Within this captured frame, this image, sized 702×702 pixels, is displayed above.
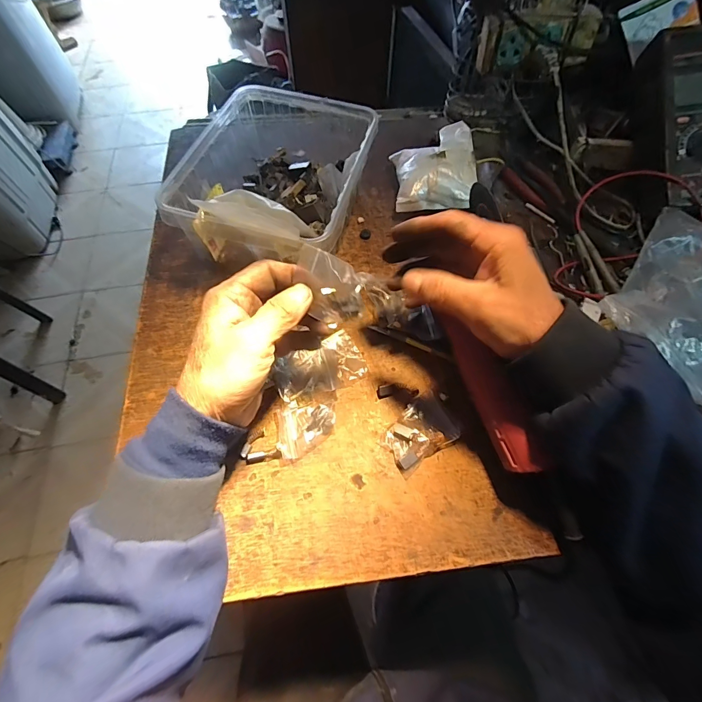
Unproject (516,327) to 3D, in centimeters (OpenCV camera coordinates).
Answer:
(10.9, -1.6, 24.0)

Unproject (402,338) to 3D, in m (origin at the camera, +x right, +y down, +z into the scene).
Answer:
(0.054, -0.013, 0.381)

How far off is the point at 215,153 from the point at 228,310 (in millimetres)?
252

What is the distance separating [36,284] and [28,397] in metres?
0.468

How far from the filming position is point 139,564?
0.701ft

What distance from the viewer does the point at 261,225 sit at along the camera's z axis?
0.330 meters

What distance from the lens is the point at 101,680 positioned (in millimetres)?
209

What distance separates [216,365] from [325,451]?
14.3cm

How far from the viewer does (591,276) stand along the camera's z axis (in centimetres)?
41.9

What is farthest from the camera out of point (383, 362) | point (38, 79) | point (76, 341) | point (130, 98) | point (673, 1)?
point (130, 98)

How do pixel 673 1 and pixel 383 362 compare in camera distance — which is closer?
pixel 383 362

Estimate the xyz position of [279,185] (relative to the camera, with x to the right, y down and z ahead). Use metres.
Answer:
(-0.090, -0.209, 0.460)

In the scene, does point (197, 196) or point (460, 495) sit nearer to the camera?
point (460, 495)

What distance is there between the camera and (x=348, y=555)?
0.964 ft

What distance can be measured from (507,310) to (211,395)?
0.198 meters

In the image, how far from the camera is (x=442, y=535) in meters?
0.303

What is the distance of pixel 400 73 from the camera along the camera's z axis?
0.898 metres

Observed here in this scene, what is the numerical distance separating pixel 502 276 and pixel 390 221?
9.93 inches

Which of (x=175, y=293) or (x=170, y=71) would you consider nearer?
(x=175, y=293)

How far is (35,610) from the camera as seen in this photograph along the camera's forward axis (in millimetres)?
209

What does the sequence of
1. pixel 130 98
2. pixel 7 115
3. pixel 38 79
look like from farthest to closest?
pixel 130 98, pixel 38 79, pixel 7 115

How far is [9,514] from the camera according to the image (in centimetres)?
103.0

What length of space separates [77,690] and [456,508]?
0.889ft
